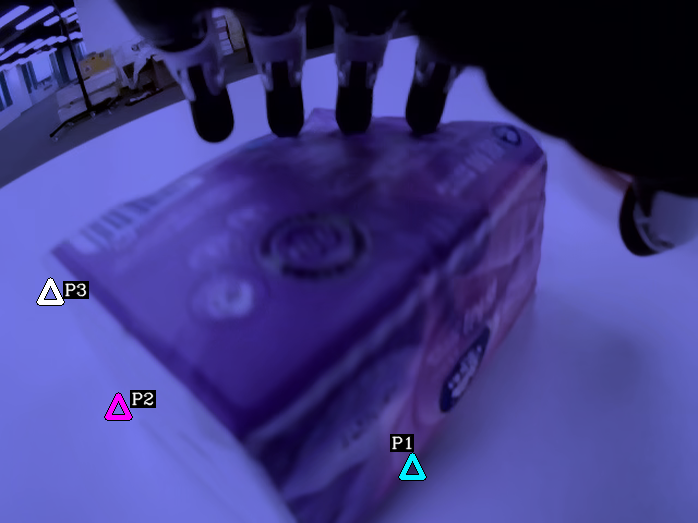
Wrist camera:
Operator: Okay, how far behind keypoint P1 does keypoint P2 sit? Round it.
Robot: 0.03 meters.
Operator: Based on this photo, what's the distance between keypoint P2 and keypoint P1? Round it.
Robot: 0.12 meters.
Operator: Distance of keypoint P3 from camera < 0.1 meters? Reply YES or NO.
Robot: NO.
